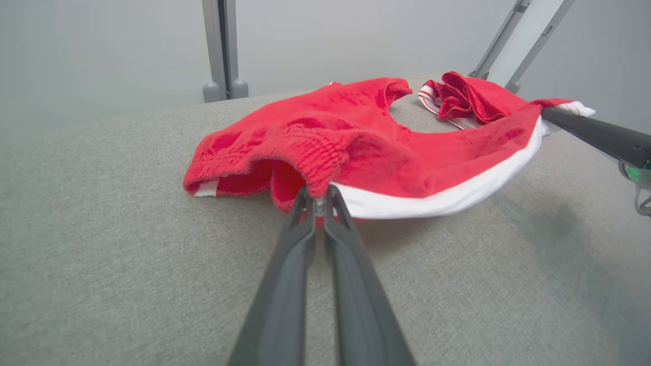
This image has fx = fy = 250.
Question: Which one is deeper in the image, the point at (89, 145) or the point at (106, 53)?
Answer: The point at (106, 53) sits farther back.

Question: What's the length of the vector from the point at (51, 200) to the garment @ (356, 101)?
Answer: About 32.7 cm, straight-line.

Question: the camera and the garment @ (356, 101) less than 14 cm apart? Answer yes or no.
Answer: no

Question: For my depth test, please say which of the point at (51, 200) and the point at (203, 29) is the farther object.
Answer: It would be the point at (203, 29).

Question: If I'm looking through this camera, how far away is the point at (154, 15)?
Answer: Around 46.0 cm.

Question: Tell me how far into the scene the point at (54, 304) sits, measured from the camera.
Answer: Roughly 15.0 cm.

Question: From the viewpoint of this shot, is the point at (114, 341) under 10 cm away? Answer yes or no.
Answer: no

